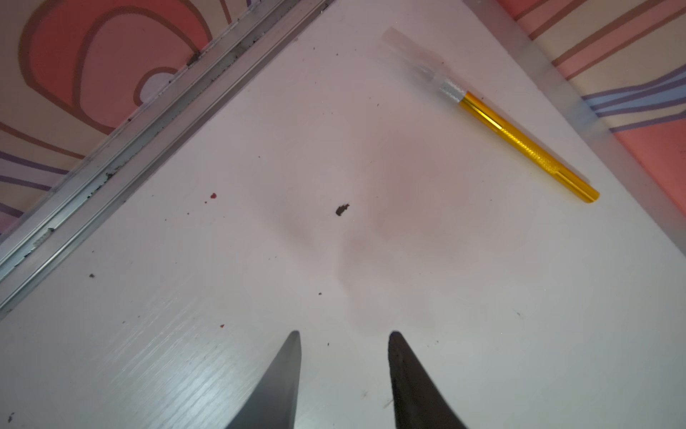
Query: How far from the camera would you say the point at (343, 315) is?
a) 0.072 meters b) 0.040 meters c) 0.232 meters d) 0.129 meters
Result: d
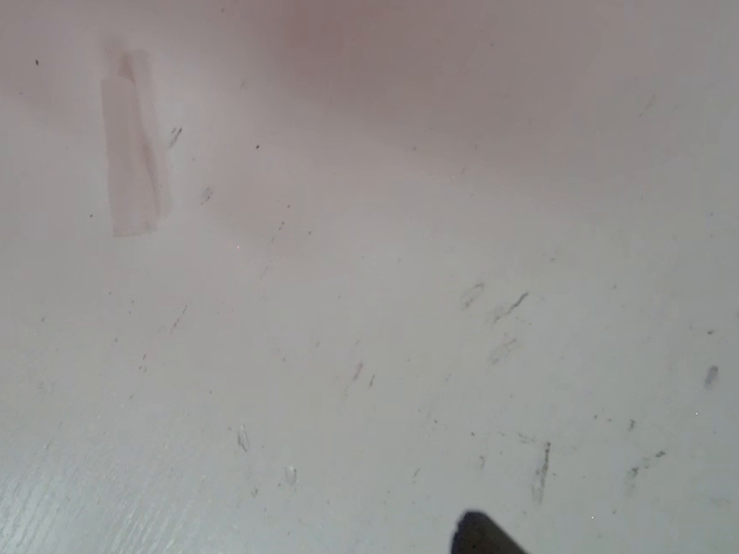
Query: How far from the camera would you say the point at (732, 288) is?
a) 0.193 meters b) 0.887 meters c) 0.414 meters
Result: a
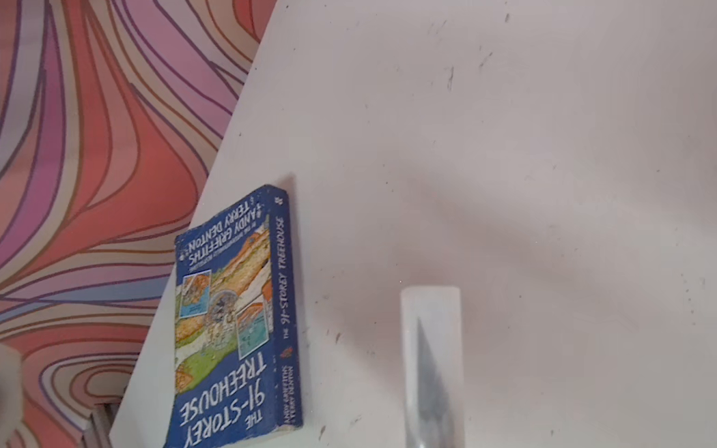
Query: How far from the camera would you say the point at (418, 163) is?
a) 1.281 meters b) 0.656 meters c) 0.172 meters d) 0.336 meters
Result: d
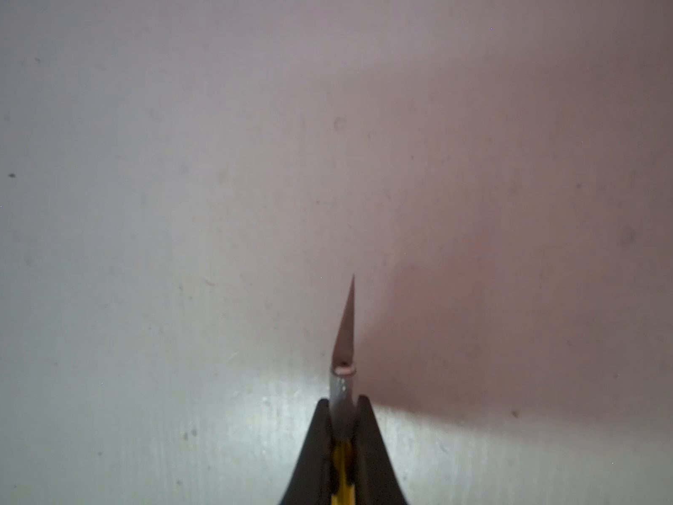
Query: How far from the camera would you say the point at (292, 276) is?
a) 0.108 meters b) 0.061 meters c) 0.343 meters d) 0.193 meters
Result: a
